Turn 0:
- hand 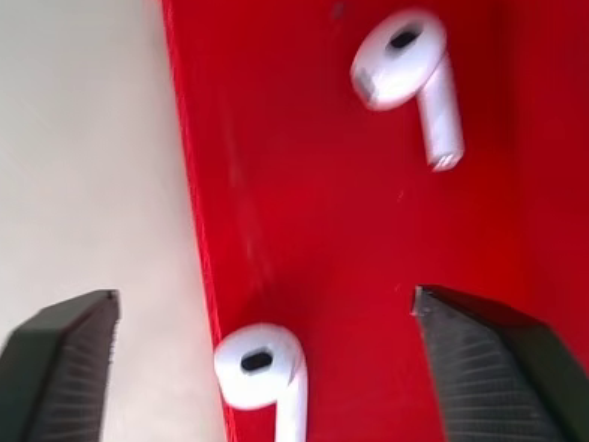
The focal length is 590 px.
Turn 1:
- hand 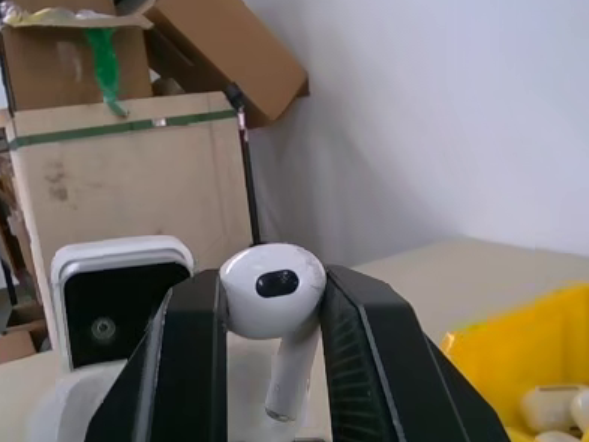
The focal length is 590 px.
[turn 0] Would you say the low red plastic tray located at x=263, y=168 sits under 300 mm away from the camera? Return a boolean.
True
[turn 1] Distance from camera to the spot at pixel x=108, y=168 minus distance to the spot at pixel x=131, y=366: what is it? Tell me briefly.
About 888 mm.
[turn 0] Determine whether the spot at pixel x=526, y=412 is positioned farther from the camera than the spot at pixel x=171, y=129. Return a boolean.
False
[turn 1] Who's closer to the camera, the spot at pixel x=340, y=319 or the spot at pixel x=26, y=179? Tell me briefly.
The closer one is the spot at pixel x=340, y=319.
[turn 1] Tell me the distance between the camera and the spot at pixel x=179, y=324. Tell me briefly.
It's roughly 73 mm from the lens.
